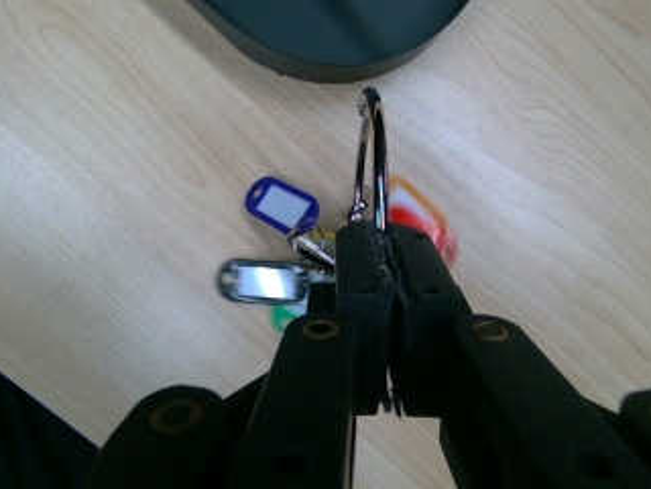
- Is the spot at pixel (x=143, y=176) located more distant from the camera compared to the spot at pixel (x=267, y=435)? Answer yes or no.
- yes
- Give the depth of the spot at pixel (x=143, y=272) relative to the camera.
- 0.22 metres
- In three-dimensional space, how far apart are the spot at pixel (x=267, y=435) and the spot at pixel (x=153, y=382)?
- 0.20 metres
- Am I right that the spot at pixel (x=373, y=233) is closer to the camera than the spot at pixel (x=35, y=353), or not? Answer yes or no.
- yes
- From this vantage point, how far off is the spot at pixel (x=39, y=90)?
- 0.21 metres
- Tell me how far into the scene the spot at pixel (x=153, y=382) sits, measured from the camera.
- 0.23 metres
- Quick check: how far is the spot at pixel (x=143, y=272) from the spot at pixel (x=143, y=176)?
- 0.05 metres
